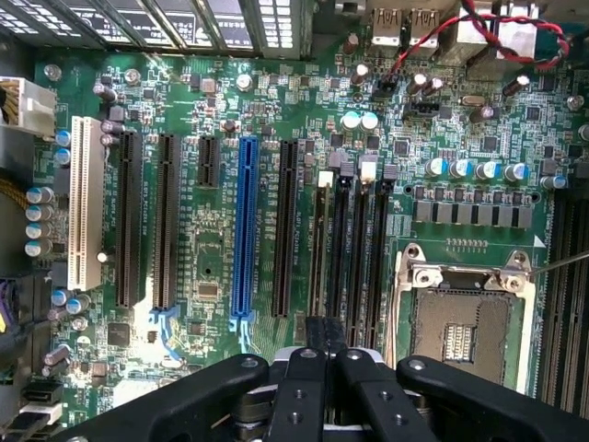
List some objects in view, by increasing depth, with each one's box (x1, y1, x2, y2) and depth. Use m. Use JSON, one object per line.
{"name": "cylindrical capacitor", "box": [502, 75, 530, 97], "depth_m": 0.172}
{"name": "cylindrical capacitor", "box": [422, 77, 444, 97], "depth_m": 0.173}
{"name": "white PCI slot", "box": [67, 116, 105, 291], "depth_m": 0.173}
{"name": "cylindrical capacitor", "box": [406, 73, 427, 96], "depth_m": 0.173}
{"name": "cylindrical capacitor", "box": [469, 106, 494, 123], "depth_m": 0.175}
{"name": "black PCIe slot", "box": [115, 132, 143, 308], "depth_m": 0.178}
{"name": "cylindrical capacitor", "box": [540, 176, 567, 190], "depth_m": 0.178}
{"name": "cylindrical capacitor", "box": [504, 163, 528, 181], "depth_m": 0.179}
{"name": "cylindrical capacitor", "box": [475, 161, 499, 180], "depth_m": 0.180}
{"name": "cylindrical capacitor", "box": [425, 157, 447, 177], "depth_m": 0.180}
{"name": "cylindrical capacitor", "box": [449, 159, 472, 179], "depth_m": 0.180}
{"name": "cylindrical capacitor", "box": [26, 187, 54, 204], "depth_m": 0.180}
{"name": "cylindrical capacitor", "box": [26, 223, 52, 239], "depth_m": 0.181}
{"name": "cylindrical capacitor", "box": [26, 204, 53, 222], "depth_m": 0.181}
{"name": "black PCIe slot", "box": [153, 134, 181, 309], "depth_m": 0.183}
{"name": "cylindrical capacitor", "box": [25, 238, 52, 258], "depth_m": 0.183}
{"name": "blue PCIe slot", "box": [231, 136, 259, 320], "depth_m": 0.183}
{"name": "cylindrical capacitor", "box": [65, 294, 90, 315], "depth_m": 0.184}
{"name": "black PCIe slot", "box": [272, 141, 298, 318], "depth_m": 0.185}
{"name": "cylindrical capacitor", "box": [43, 344, 71, 366], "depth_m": 0.189}

